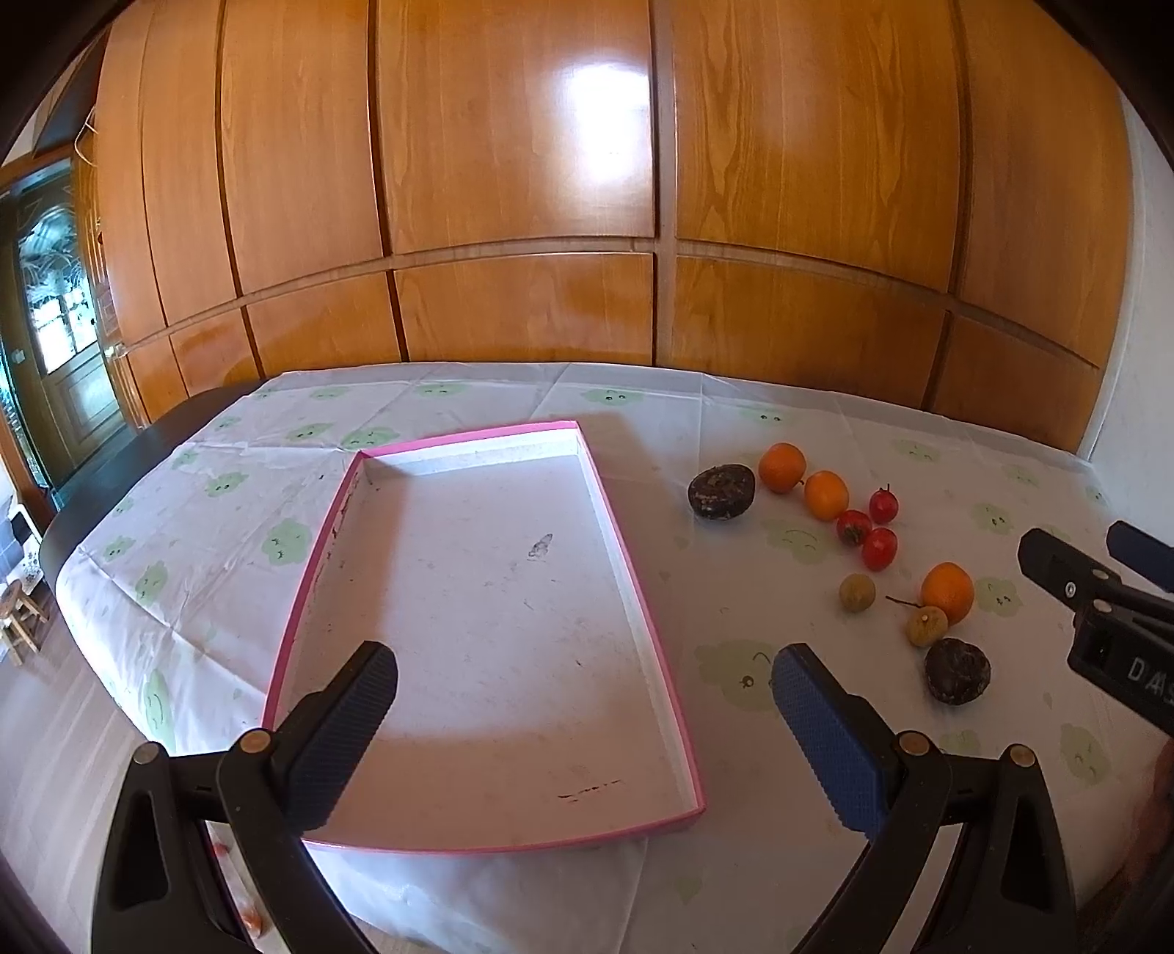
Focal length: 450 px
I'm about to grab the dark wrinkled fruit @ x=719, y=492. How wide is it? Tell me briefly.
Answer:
Around 4.8 centimeters, I'd say.
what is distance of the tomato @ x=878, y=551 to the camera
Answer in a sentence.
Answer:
It's about 26.2 centimeters away.
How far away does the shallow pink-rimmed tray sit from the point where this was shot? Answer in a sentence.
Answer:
The shallow pink-rimmed tray sits about 19.3 centimeters away.
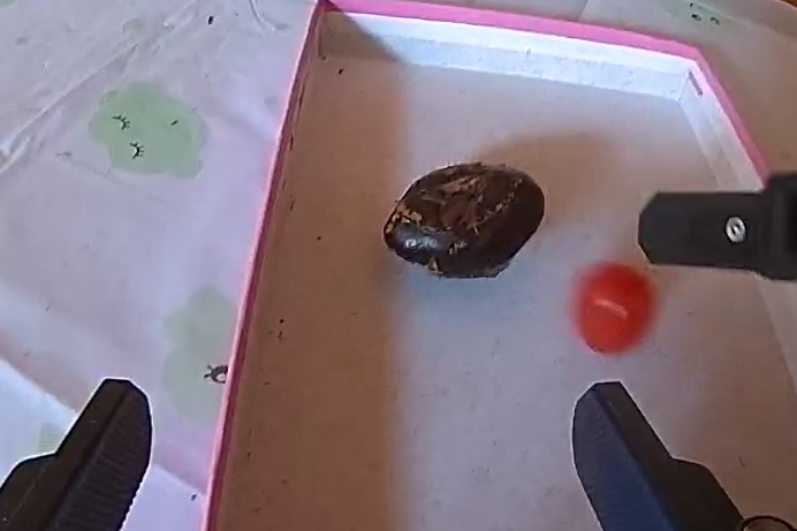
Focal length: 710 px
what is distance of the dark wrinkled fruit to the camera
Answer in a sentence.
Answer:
It's about 21.4 centimeters away.
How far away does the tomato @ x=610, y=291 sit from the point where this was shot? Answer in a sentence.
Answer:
The tomato @ x=610, y=291 sits about 19.9 centimeters away.
